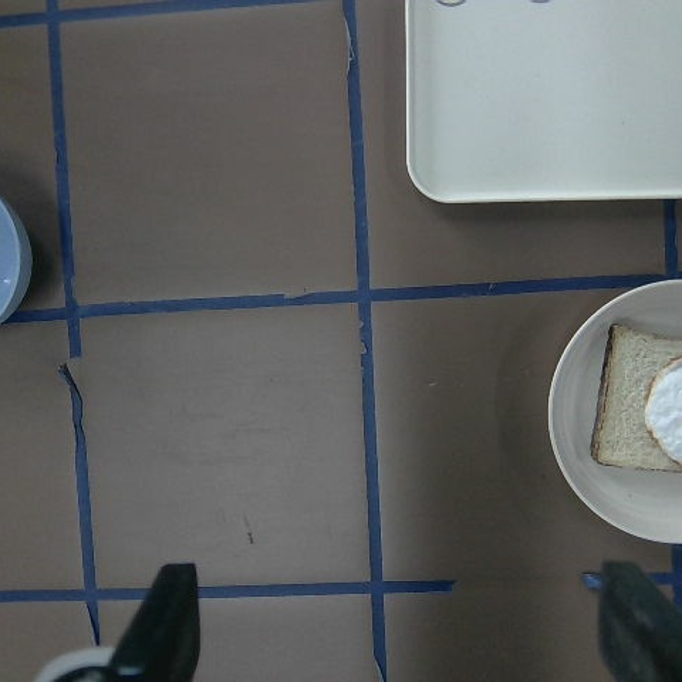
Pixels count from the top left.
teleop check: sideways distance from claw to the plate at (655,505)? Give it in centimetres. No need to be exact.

Right by 23 centimeters

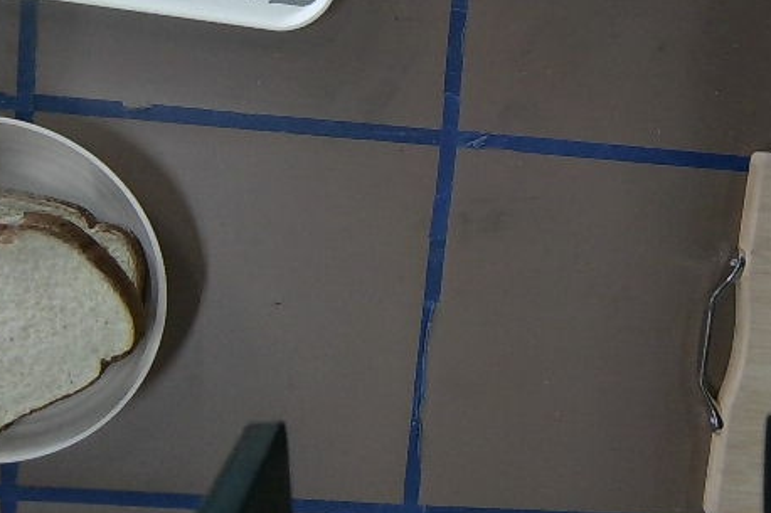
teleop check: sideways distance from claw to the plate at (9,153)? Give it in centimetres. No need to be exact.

Left by 27 centimeters

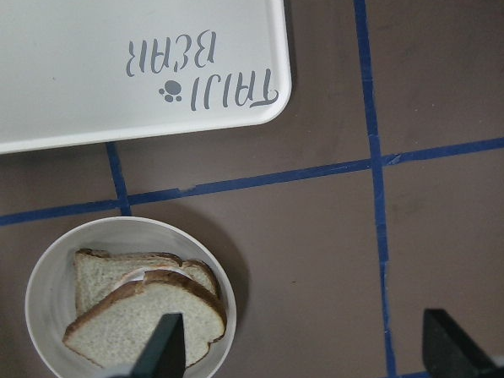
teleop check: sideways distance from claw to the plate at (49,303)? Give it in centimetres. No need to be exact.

Left by 23 centimeters

